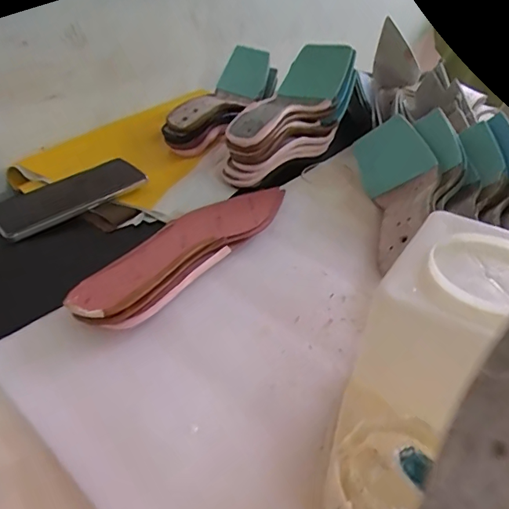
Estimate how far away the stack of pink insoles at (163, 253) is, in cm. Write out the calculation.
Endpoints: (81, 322), (282, 189)
Real size ≈ 23.4 cm
Size in the image = √((282 - 81)² + (322 - 189)²) = 241 px
Focal length ≈ 450 px
Distance = focal length × real size / size in the image = 450 × 23.4 / 241 = 43.7 cm
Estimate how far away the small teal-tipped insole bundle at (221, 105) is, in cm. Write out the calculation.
Endpoints: (171, 150), (269, 53)
Real size ≈ 20.1 cm
Size in the image = √((269 - 171)² + (150 - 53)²) = 138 px
Distance = focal length × real size / size in the image = 450 × 20.1 / 138 = 65.5 cm
